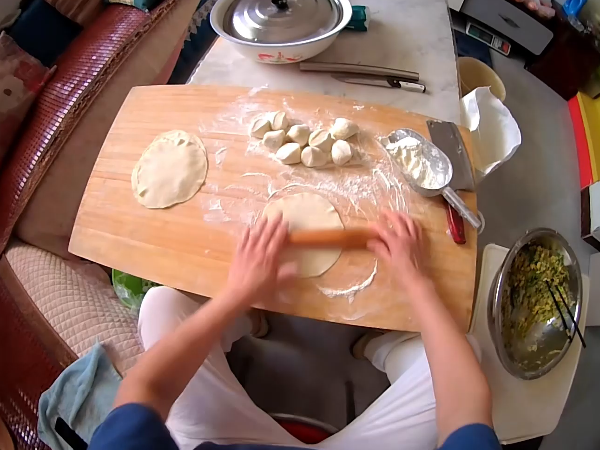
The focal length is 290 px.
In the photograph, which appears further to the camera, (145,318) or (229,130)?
(229,130)

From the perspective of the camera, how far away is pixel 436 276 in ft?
1.737

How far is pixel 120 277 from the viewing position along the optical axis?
0.758 m

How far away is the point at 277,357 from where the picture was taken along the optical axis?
0.927 m

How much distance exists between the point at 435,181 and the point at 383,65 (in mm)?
380

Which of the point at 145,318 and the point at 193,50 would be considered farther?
the point at 193,50

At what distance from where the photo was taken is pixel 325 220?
0.549 metres

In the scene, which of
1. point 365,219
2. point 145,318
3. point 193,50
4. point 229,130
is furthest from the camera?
point 193,50

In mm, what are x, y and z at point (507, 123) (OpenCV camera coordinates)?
(611, -295, 638)

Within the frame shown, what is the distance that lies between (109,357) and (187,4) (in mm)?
1353

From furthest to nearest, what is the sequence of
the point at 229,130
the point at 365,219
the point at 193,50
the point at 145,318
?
the point at 193,50 → the point at 229,130 → the point at 365,219 → the point at 145,318

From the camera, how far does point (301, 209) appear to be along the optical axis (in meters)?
0.557

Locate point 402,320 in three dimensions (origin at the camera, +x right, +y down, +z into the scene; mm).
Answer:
(197, 183, 505)

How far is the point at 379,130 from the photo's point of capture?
2.006 feet

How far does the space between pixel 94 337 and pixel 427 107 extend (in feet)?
3.399

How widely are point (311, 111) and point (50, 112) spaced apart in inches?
40.43

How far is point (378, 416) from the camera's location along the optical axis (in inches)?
17.32

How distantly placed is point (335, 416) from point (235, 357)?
1.548 feet

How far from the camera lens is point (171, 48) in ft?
3.140

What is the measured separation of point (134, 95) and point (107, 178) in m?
0.260

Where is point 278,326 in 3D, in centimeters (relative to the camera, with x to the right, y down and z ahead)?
(-7.3, 34.5, 93.4)

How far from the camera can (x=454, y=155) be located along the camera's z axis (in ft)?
1.928

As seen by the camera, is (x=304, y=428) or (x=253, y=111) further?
(x=253, y=111)
